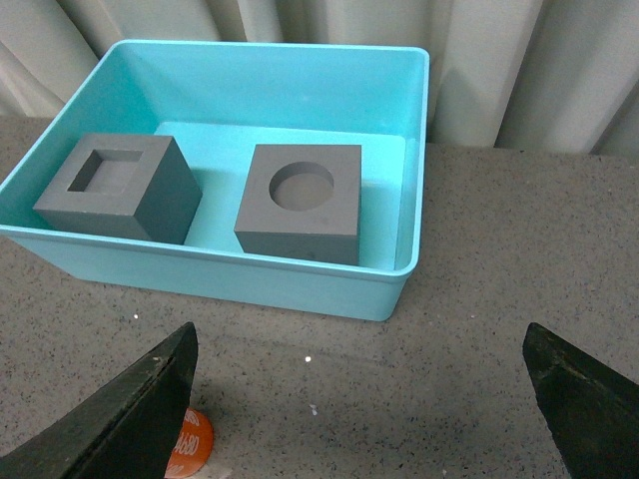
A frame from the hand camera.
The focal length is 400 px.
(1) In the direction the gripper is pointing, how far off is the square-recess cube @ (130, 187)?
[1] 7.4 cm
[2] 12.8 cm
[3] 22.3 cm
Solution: [3] 22.3 cm
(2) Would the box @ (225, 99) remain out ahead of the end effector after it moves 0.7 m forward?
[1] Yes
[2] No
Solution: [2] No
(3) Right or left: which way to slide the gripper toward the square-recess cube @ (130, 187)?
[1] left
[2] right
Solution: [1] left
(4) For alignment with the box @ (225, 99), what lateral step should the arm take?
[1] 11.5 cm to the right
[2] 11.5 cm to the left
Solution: [2] 11.5 cm to the left
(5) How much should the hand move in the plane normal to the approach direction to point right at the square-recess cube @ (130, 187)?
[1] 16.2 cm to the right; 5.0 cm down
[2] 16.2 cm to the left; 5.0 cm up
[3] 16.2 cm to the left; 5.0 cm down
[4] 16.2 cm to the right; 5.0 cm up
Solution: [3] 16.2 cm to the left; 5.0 cm down
